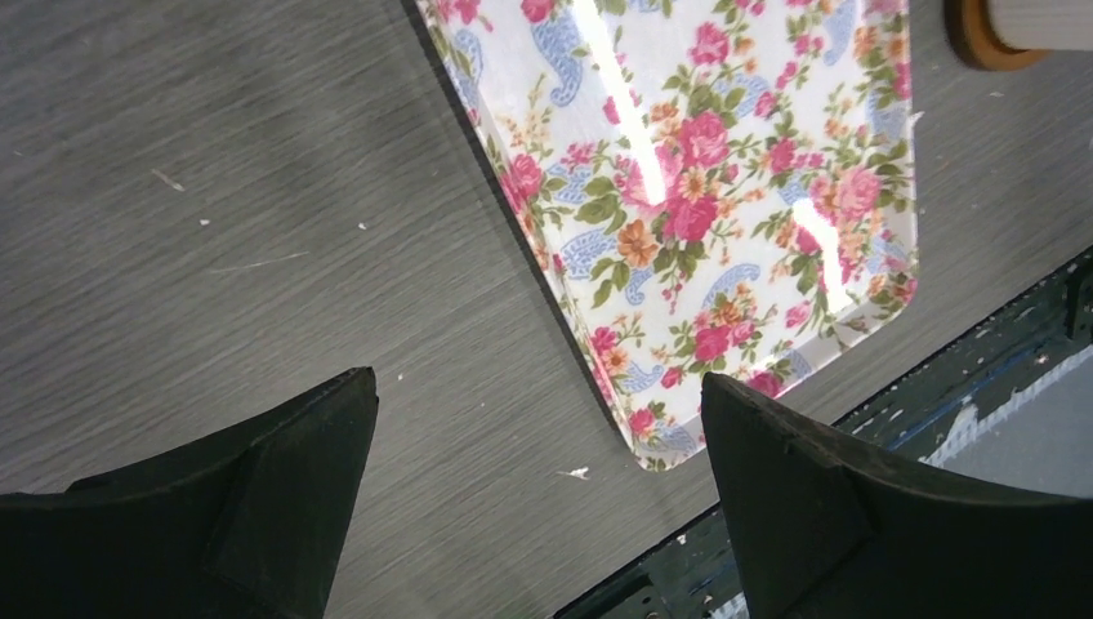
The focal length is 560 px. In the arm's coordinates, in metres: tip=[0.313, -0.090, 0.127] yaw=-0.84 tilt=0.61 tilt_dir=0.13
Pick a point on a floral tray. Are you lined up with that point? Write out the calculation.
Floral tray: pixel (692, 123)
Spot straight below the gripper: (448, 265)
Error right in the image ≈ 0.116 m
Error up in the image ≈ 0.057 m
Image right, in the arm's axes = (cos(yaw), sin(yaw)) = (cos(-0.84), sin(-0.84)) = (0.667, -0.745)
Image up, in the arm's axes = (-sin(yaw), cos(yaw)) = (0.745, 0.667)
Move = error right * image right + error up * image up = 0.116 * (0.667, -0.745) + 0.057 * (0.745, 0.667) = (0.120, -0.048) m
Goal = tip + move = (0.313, -0.090) + (0.120, -0.048) = (0.433, -0.138) m
Length of the move = sqrt(0.120^2 + (-0.048)^2) = 0.129 m
Lined up (within 0.02 m)? 0.129 >= 0.02, so no
